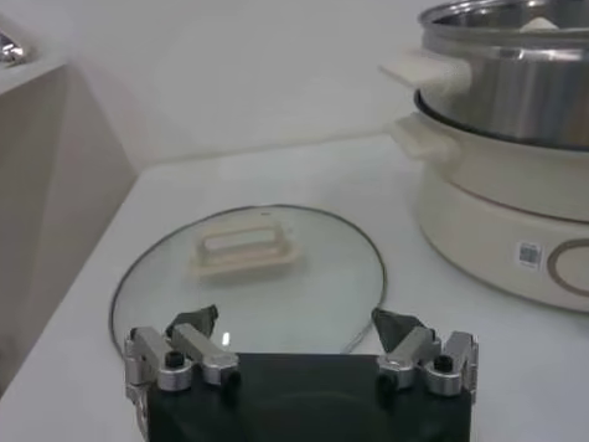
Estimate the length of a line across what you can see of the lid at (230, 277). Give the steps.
Real size ≈ 28.2 cm
Endpoints: (125, 276), (386, 280)
Size in pixels = √((386 − 125)² + (280 − 276)²) = 261 px
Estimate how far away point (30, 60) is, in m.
0.595
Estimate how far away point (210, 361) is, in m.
0.149
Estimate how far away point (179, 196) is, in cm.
60.6
